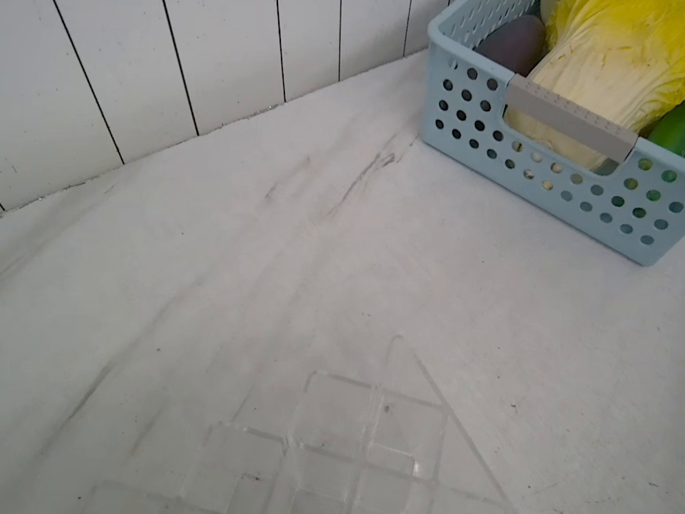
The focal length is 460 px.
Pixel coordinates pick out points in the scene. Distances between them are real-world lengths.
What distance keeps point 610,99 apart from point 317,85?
232 mm

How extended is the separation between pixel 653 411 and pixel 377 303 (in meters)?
0.166

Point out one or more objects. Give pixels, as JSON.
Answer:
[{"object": "clear organizer", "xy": [345, 433]}]

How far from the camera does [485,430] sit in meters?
0.231

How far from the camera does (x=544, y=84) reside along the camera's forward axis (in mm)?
293

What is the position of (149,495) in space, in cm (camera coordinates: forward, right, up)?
(20.8, -8.4, -9.9)

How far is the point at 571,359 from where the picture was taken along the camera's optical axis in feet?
0.845

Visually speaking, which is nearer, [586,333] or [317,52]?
[586,333]

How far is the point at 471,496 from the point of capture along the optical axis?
21.2 cm

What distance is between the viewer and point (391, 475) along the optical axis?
0.709ft

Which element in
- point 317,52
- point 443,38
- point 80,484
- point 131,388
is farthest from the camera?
point 317,52

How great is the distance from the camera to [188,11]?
0.314 metres

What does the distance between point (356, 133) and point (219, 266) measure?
14.5cm

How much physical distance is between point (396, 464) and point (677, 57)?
1.039 feet

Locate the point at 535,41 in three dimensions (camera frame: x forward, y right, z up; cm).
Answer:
(39.0, 16.5, 16.9)

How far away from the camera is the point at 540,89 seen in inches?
10.38

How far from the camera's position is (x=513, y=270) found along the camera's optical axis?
0.291 meters

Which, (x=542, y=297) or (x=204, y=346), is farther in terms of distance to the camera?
(x=542, y=297)
